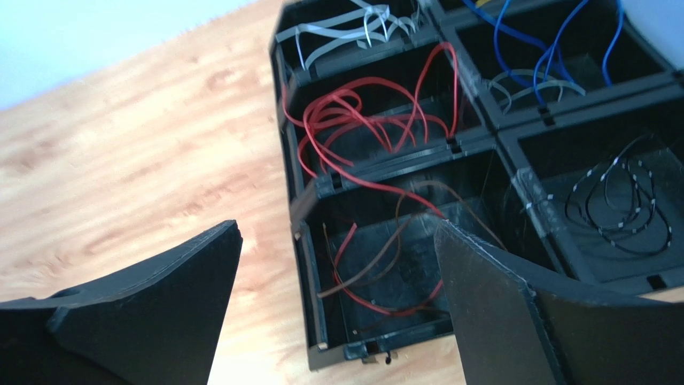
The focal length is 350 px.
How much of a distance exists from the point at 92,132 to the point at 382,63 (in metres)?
0.436

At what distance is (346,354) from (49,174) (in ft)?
1.645

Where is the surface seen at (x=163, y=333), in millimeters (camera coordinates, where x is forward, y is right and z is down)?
(87, -44, 36)

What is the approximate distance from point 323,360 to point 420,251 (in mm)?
120

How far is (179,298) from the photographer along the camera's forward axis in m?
0.095

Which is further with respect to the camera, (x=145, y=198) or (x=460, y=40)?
(x=145, y=198)

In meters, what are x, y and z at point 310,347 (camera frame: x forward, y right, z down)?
(0.254, -0.020, 0.116)

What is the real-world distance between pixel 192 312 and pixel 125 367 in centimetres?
3.2

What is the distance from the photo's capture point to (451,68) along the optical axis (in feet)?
0.924

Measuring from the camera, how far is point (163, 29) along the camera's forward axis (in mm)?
545

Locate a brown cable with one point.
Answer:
[370, 265]

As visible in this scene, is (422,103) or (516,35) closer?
(516,35)

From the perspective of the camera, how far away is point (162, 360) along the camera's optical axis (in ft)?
0.282

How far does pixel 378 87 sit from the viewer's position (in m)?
0.336

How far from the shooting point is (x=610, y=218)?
270mm

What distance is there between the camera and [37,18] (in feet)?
1.607

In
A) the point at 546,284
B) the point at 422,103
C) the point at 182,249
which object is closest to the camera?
the point at 546,284

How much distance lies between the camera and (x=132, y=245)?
0.381 metres
